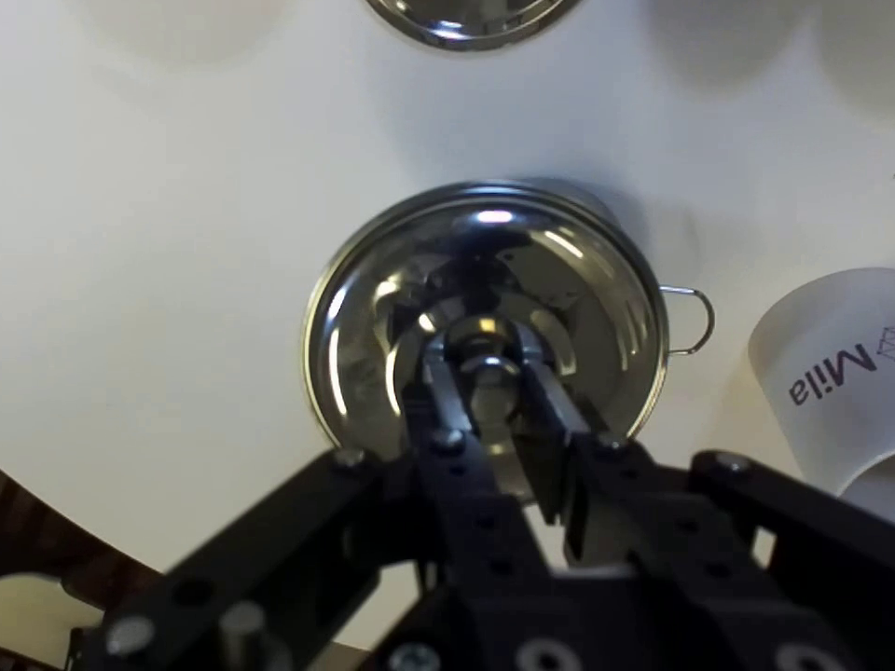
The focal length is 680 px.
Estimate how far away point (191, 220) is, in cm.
33.9
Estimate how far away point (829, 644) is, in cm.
7.5
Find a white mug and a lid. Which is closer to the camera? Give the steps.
White mug: pixel (855, 338), depth ≈ 27.2 cm
Lid: pixel (502, 250), depth ≈ 18.1 cm
Compare the depths: 18.1 < 27.2
Closer: lid
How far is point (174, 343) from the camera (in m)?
0.39
